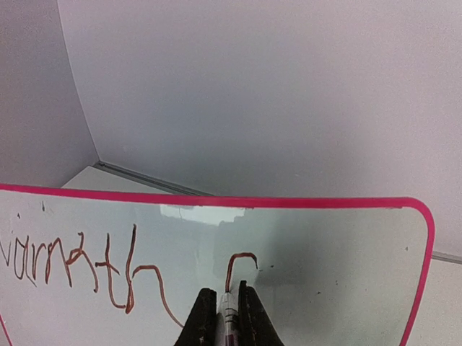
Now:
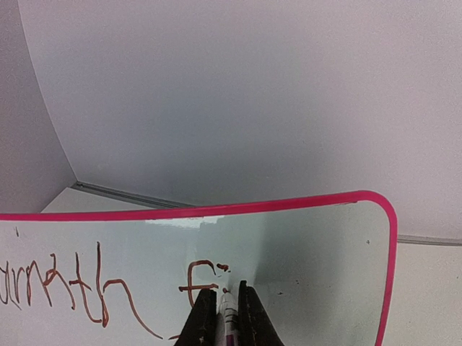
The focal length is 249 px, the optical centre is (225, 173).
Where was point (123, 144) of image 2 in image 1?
[151, 128]
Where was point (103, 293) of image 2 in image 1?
[132, 278]
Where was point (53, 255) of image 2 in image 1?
[81, 234]
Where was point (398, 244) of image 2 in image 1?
[416, 257]
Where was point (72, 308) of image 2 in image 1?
[94, 290]
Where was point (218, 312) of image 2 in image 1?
on the gripper
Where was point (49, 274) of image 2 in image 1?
[74, 254]
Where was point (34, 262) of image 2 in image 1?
[58, 239]
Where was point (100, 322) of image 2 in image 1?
[123, 308]
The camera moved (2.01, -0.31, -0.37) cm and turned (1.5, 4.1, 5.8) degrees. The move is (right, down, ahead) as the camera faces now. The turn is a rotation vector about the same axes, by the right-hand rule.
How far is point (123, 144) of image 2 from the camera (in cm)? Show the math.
Match in image 1: (151, 128)
Lens distortion: too large to triangulate
Depth ≈ 55.0 cm
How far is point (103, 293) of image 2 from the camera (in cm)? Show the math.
Match in image 1: (132, 278)
Lens distortion: too large to triangulate
Depth ≈ 14.6 cm
